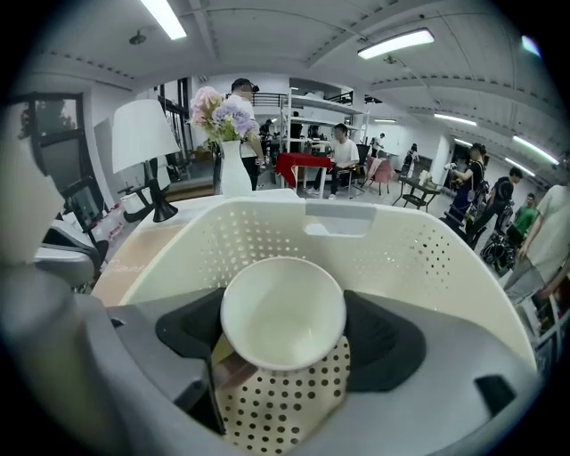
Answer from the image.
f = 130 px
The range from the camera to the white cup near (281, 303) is 9 cm.
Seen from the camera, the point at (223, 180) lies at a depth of 41 cm.
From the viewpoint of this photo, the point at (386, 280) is 16 cm away.
